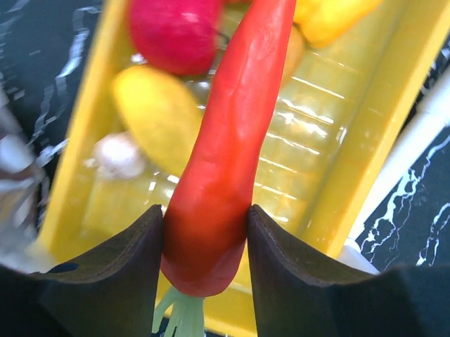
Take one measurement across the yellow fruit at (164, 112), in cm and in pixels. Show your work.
Actual size ~ 6.1 cm
Endpoints: (132, 136), (192, 93)
Apparent size = sqrt((192 - 132)**2 + (136 - 93)**2) = 74 px
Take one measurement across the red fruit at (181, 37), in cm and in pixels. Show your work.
Actual size ~ 6.5 cm
Endpoints: (131, 37), (216, 37)
Apparent size = 216 - 131 = 85 px
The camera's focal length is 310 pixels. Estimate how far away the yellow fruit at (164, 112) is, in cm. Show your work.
Distance = focal length * actual size / apparent size = 310 * 6.1 / 74 = 25.6 cm
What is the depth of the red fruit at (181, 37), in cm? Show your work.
Distance = focal length * actual size / apparent size = 310 * 6.5 / 85 = 23.7 cm
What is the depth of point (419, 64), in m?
0.23
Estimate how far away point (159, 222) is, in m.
0.13
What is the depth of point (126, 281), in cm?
8.0
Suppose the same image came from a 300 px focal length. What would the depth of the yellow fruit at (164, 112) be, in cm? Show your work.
Distance = focal length * actual size / apparent size = 300 * 6.1 / 74 = 24.7 cm
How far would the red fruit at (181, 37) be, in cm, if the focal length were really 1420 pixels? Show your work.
Distance = focal length * actual size / apparent size = 1420 * 6.5 / 85 = 108.6 cm
